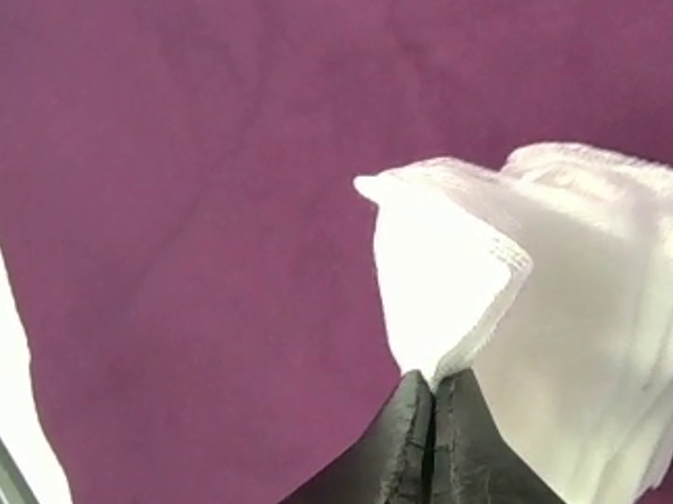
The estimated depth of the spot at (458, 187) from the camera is 15cm.
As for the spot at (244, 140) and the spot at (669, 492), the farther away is the spot at (244, 140).
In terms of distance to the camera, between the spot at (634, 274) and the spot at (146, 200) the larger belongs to the spot at (146, 200).
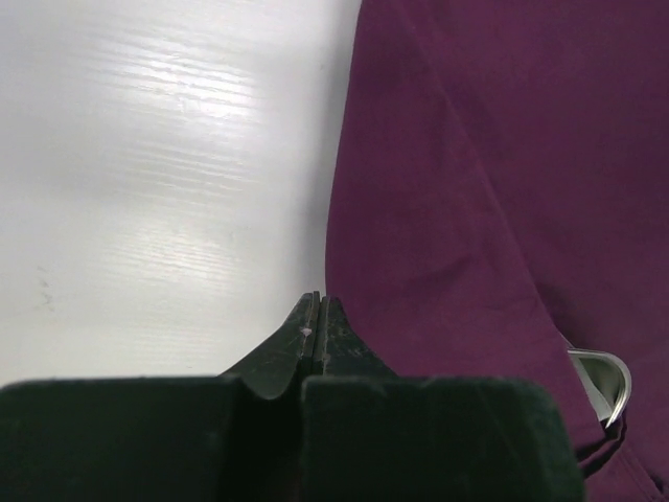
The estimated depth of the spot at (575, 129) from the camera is 21cm.
